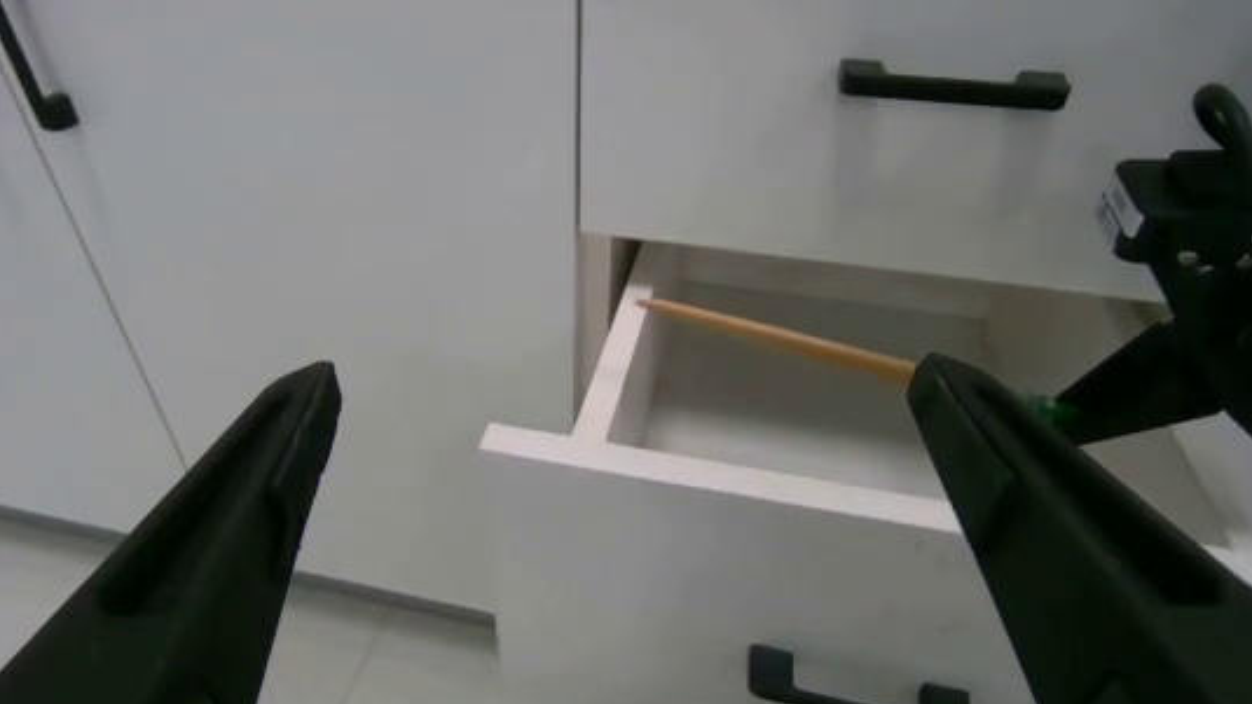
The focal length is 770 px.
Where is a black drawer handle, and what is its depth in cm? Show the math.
Position in the image: (1037, 92)
Endpoints: (838, 77), (1067, 92)
Apparent size = sqrt((1067 - 838)^2 + (92 - 77)^2) = 229 px
Physical size: about 10.4 cm
Distance from the camera = focal length * physical size / apparent size = 770 * 10.4 / 229 = 35.0 cm
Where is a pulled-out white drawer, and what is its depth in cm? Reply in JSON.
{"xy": [731, 522], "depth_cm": 33.2}
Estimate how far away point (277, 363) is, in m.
0.607
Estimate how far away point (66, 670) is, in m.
0.072
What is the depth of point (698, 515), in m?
0.335
